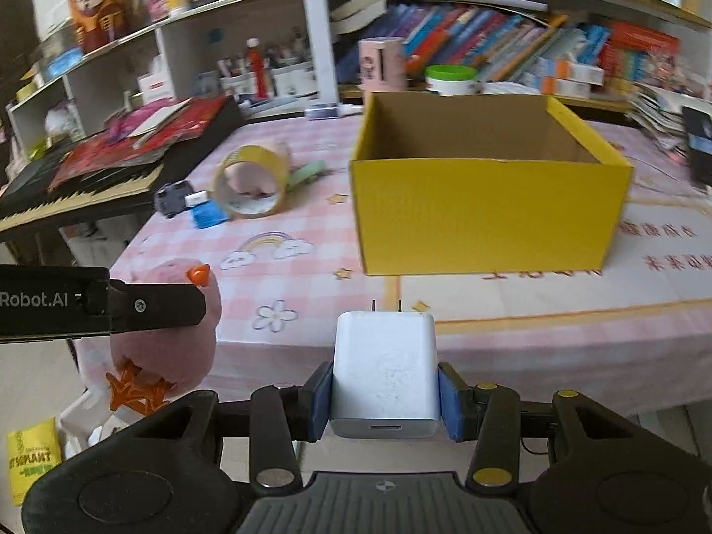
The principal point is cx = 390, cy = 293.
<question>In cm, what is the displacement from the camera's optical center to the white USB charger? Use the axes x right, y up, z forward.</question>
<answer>(0.1, -3.1, 12.0)</answer>
